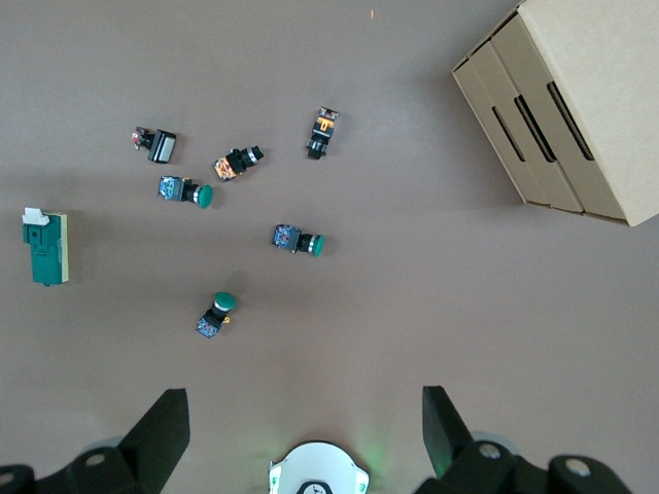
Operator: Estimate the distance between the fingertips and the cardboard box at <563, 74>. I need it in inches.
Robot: 15.0 in
